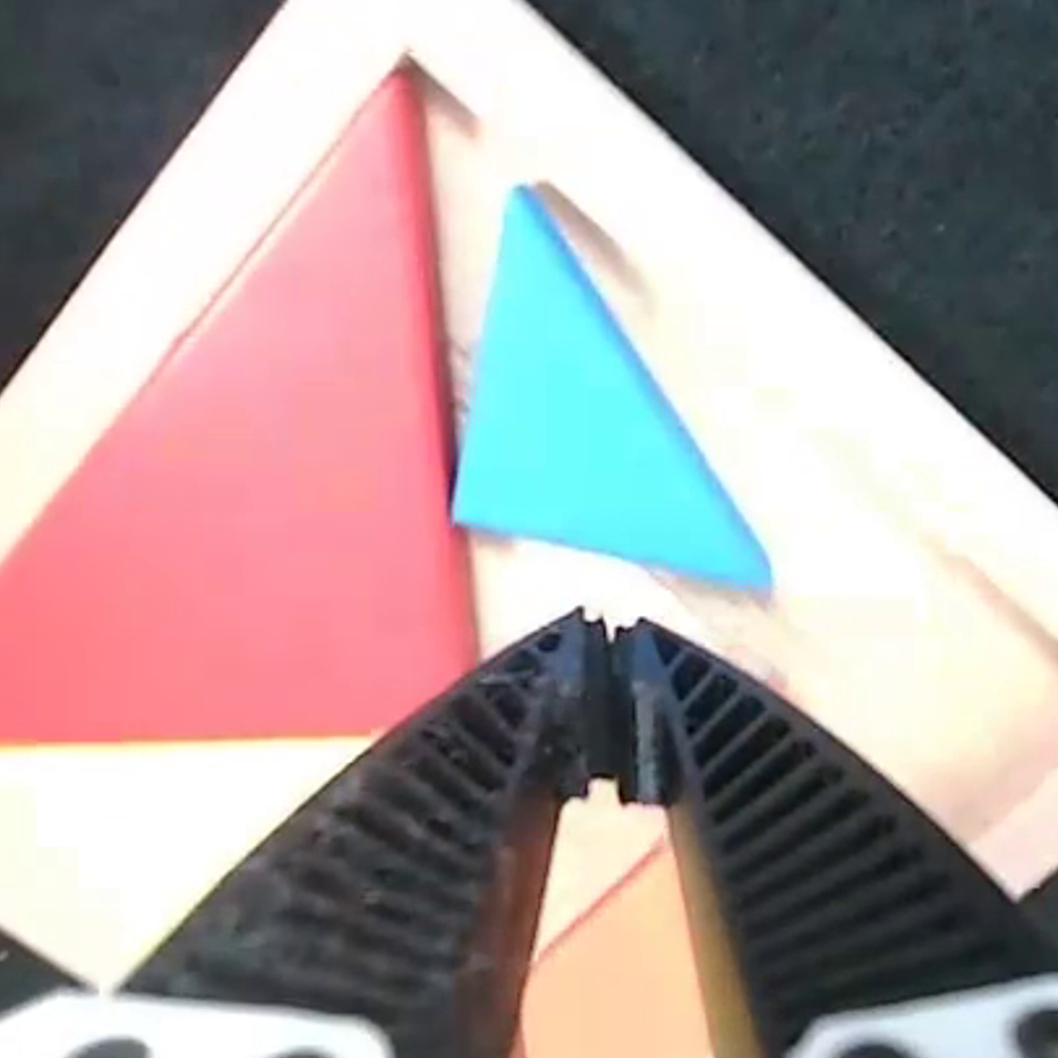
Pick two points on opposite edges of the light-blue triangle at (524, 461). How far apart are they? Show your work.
Real size ≈ 2.7 cm
Opposite edges: (453, 507), (654, 380)
Size in pixels = √((654 - 453)² + (507 - 380)²) = 238 px
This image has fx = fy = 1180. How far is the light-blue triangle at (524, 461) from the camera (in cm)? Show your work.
Depth = focal length × real size / size in pixels = 1180 × 2.7 / 238 = 13.4 cm
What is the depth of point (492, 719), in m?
0.110
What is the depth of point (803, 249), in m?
0.125
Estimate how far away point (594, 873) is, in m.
0.152
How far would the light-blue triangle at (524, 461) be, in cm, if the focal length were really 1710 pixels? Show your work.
Depth = focal length × real size / size in pixels = 1710 × 2.7 / 238 = 19.4 cm
